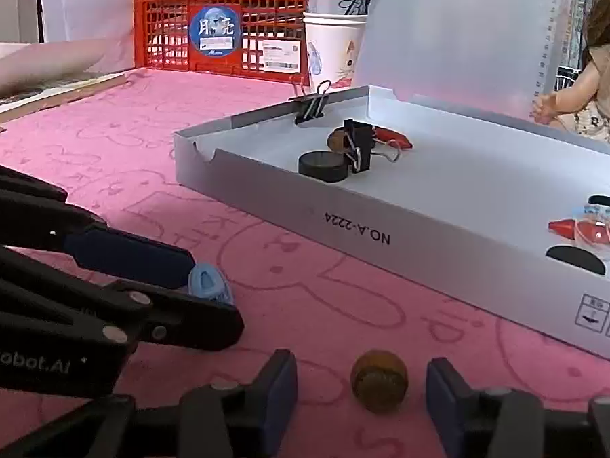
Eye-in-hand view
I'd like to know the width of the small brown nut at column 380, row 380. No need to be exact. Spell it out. Two centimetres
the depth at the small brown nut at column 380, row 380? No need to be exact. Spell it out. Sixteen centimetres
